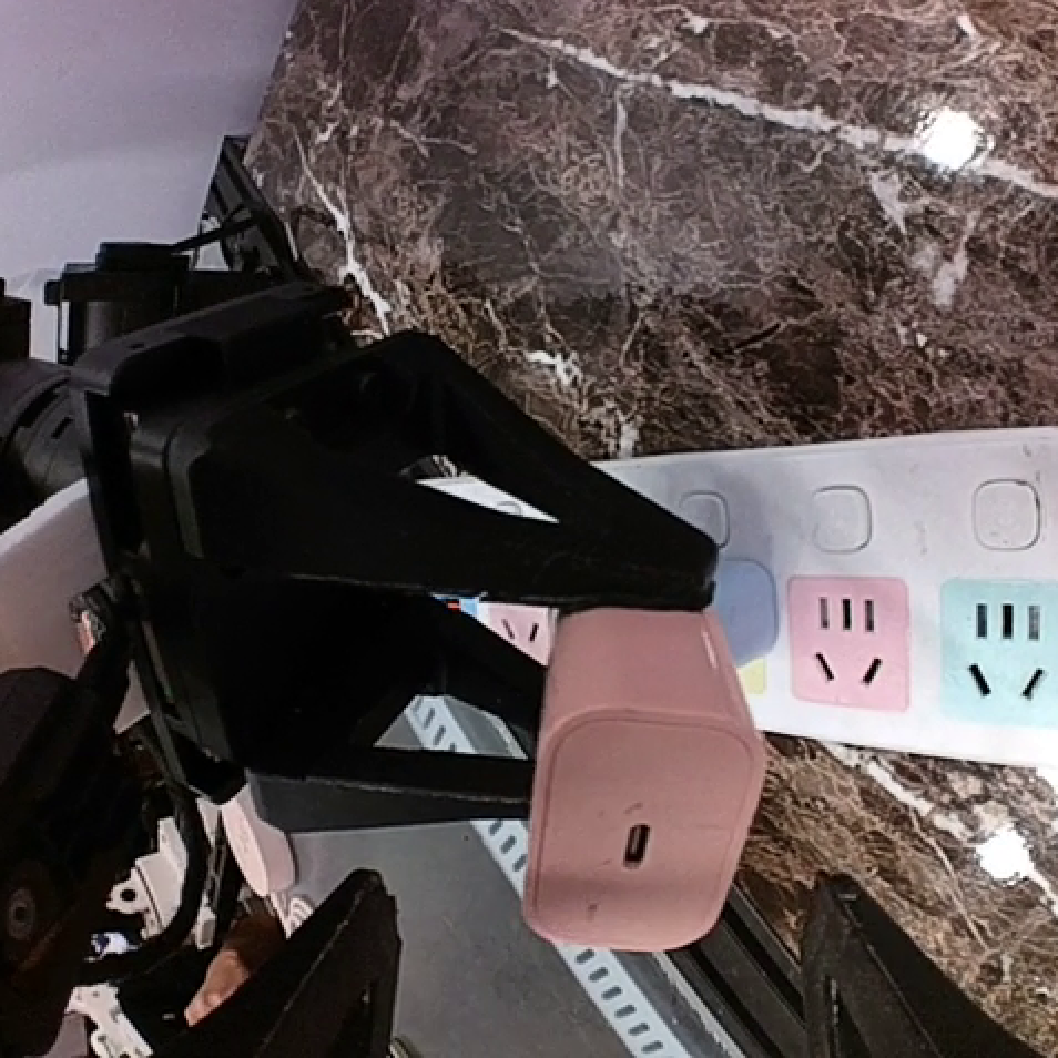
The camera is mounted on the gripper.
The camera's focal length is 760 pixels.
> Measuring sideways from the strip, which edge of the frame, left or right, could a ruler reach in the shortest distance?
right
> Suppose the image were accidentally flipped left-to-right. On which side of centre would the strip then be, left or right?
left
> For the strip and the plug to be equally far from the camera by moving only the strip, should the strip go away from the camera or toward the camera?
toward the camera
